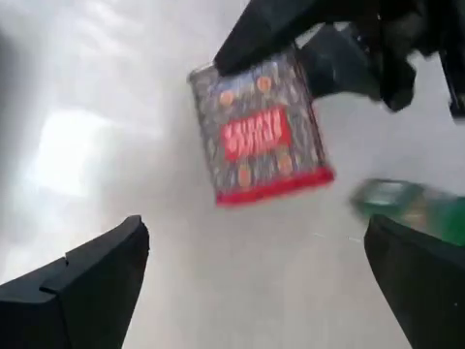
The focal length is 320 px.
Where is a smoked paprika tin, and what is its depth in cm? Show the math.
Location: (260, 134)
Edge pixels: (246, 71), (276, 195)
Size in pixels = sqrt((276 - 246)**2 + (195 - 71)**2) = 128 px
True size ~ 6.6 cm
Depth = focal length * true size / size in pixels = 320 * 6.6 / 128 = 16.5 cm
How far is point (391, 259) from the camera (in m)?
0.090
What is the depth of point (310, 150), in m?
0.146
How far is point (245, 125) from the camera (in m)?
0.162
